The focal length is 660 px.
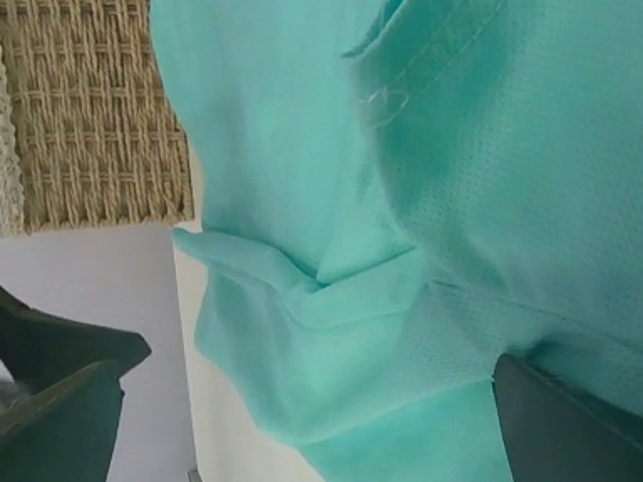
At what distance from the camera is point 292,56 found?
270 mm

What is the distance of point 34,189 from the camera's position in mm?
531

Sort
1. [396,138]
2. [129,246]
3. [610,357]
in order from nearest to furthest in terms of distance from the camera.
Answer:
[610,357] < [396,138] < [129,246]

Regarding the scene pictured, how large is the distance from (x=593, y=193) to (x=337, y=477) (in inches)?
6.85

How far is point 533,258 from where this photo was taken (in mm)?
135

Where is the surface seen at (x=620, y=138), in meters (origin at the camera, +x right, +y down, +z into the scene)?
(0.052, -0.018, 0.115)

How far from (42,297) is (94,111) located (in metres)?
0.33

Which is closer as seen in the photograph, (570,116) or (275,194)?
(570,116)

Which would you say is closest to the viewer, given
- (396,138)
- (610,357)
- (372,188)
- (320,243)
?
(610,357)

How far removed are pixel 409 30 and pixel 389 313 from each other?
9.0cm

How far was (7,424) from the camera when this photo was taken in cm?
10.2

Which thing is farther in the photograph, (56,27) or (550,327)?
(56,27)

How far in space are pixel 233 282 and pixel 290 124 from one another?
0.471 feet

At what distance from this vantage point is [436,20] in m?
0.14

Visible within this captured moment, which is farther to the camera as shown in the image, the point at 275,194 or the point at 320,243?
the point at 275,194

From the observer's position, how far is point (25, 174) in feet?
1.73

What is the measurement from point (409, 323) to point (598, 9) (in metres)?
0.10

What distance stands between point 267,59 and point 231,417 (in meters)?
0.31

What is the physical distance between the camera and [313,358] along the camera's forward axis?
0.838 ft

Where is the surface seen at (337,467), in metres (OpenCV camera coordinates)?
(0.006, 0.091, 0.254)

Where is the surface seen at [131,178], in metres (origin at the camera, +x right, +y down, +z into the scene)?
(-0.161, -0.052, 0.558)

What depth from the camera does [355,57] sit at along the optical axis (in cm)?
14.9

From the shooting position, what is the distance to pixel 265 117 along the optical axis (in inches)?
12.48
